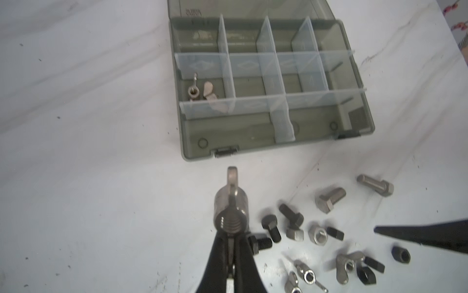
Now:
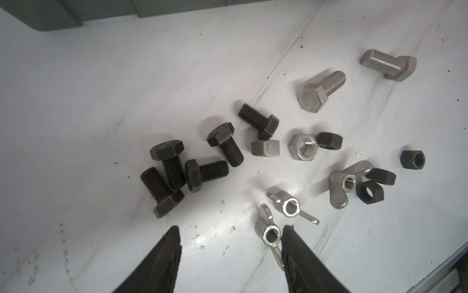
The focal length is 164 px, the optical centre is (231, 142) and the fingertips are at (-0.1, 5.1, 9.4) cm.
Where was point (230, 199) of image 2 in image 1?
[270, 263]
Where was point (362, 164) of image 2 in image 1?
[358, 254]
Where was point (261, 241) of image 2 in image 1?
out of view
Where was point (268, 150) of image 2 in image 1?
[297, 237]
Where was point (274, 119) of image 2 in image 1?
[300, 216]
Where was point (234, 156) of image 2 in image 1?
[276, 237]
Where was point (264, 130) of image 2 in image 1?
[294, 224]
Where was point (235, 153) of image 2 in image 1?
[277, 235]
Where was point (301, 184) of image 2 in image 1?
[316, 260]
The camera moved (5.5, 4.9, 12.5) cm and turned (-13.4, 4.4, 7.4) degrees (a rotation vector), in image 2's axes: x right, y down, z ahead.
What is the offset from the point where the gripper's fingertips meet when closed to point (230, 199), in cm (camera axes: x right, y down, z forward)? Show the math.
Match in image 1: (270, 263)
Lens distortion: small
Corrected for the turn = (270, 263) rotated by (13.4, -4.4, -7.4) degrees = (264, 206)
Parallax in x = 264 - 230 = 34 px
Pixels from centre = 264 - 231 = 33 px
Depth = (focal length * move right - pixels from centre * move ahead) / parallax = (164 * 5.5 - 33 * 12.5) / 34 = (902 - 412.5) / 34 = 489.5 / 34 = 14.4 cm
Right of the camera: about -0.1 cm
Down from the camera: about 4.6 cm
From the fingertips = (right, down, depth) - fingertips = (-0.1, 4.6, 14.4) - (-0.1, 5.1, 9.4) = (0.0, -0.5, 5.0) cm
Between the fingers? no
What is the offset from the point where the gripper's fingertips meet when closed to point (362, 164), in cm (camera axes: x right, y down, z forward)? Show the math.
Match in image 1: (358, 254)
Lens distortion: small
Corrected for the turn = (358, 254) rotated by (13.4, -4.4, -7.4) degrees = (336, 188)
Parallax in x = 336 - 362 = -26 px
Pixels from centre = 336 - 231 = 105 px
Depth = (focal length * move right - pixels from centre * move ahead) / parallax = (164 * 5.5 - 105 * 12.5) / (-26) = (902 - 1312.5) / (-26) = -410.5 / (-26) = 15.8 cm
Right of the camera = (x - centre x) * depth / focal length = (362 - 231) * 15.8 / 164 = 12.6 cm
Down from the camera = (y - centre y) * depth / focal length = (164 - 142) * 15.8 / 164 = 2.1 cm
From the fingertips = (right, down, depth) - fingertips = (12.6, 2.1, 15.8) - (-0.1, 5.1, 9.4) = (12.7, -3.0, 6.4) cm
Between the fingers? no
